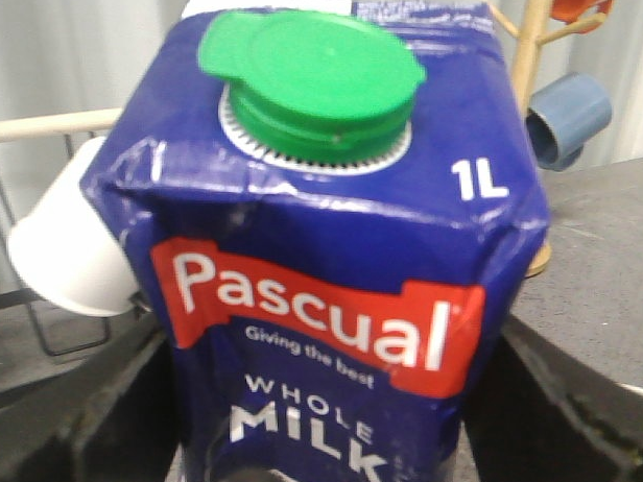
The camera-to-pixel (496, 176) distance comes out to 6 cm.
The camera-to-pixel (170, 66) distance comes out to 8 cm.
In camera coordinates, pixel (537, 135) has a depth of 48 cm.
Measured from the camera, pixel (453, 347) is 7 cm away.
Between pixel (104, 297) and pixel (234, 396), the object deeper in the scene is pixel (104, 297).
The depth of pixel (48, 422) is 7 cm.
